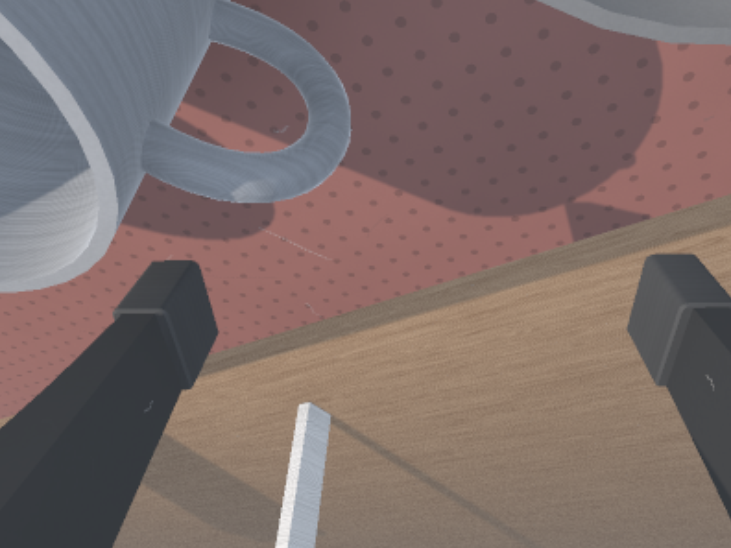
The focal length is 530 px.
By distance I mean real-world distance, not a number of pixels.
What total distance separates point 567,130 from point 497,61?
1.40 inches

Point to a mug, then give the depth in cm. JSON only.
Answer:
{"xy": [107, 74], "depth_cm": 8.2}

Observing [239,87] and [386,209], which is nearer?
[239,87]

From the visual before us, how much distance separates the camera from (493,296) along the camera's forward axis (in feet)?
4.286

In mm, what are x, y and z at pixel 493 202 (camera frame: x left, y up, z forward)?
(-49, 27, 197)

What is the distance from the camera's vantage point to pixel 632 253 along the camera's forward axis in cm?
113.9

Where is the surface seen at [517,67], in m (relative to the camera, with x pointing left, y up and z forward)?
(-0.045, 0.062, 0.153)

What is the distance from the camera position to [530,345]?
1484 mm

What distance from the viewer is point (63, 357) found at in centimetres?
32.6

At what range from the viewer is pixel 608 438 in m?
1.987

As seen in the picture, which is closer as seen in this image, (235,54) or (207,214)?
(235,54)

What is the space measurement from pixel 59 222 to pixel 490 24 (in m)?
0.119

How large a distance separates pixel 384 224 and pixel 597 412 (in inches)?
73.31

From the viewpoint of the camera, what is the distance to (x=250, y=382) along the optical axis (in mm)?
1799

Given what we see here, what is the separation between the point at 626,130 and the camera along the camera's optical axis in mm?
167

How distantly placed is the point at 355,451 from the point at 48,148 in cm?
227.1

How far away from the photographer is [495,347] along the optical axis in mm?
1506
